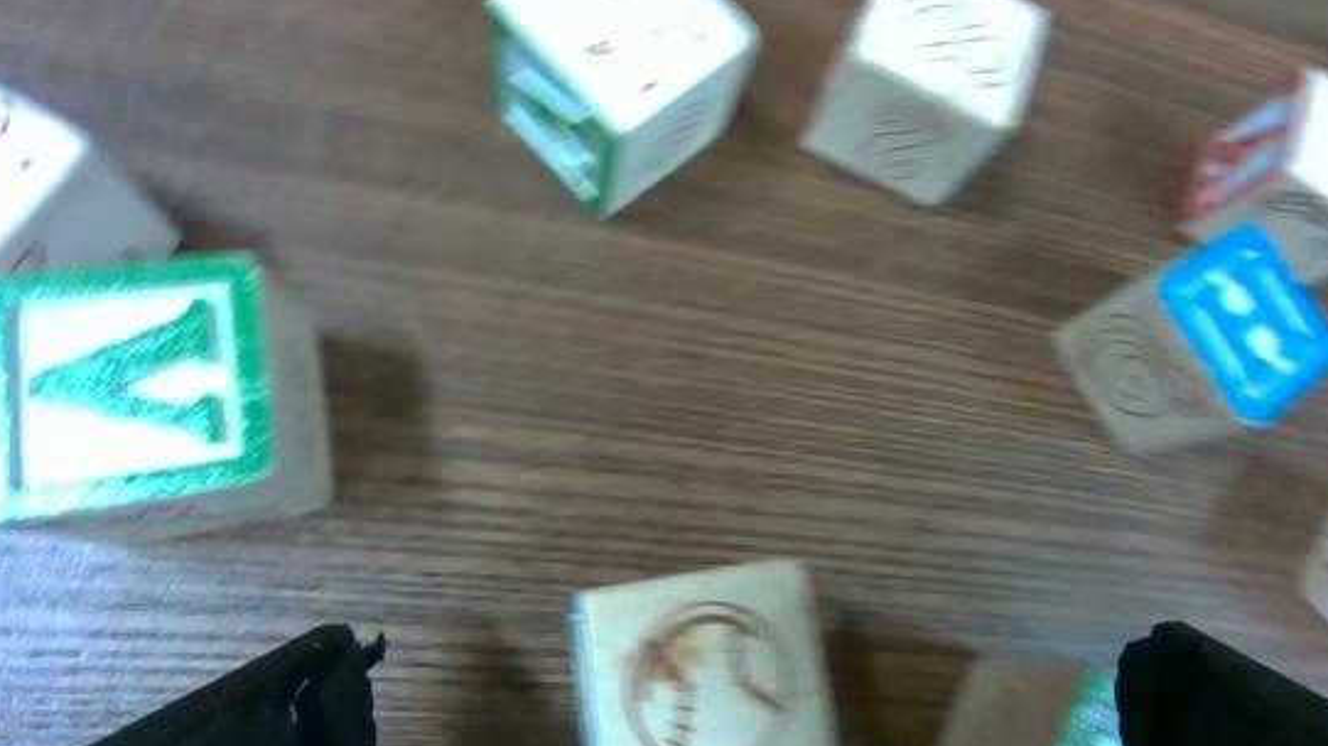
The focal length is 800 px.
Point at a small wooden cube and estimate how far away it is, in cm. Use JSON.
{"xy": [1309, 168], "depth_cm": 15.9}
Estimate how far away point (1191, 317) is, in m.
0.14
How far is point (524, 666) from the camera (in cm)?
12.4
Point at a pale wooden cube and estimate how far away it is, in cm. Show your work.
Location: (921, 106)
Edge pixels: (848, 39), (1020, 123)
Apparent size = √((1020 − 848)² + (123 − 39)²) = 191 px
Real size ≈ 3.3 cm
Distance from the camera = focal length × real size ÷ apparent size = 800 × 3.3 ÷ 191 = 13.8 cm
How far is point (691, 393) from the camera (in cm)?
14.3
